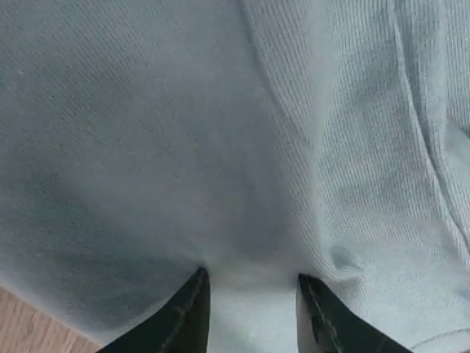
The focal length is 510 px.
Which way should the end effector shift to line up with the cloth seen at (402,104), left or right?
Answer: Right
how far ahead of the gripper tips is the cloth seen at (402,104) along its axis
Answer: 1.3cm
